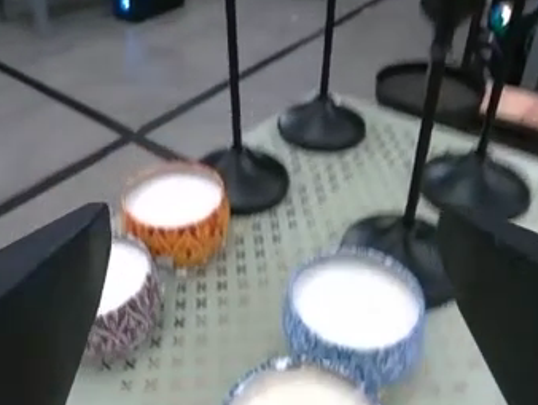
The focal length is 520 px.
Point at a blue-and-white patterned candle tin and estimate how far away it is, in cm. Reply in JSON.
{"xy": [352, 302], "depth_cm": 24.3}
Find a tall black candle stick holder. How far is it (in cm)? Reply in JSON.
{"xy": [398, 236], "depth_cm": 29.0}
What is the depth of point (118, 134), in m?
2.520
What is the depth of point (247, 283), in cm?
29.6
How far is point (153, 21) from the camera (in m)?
3.864
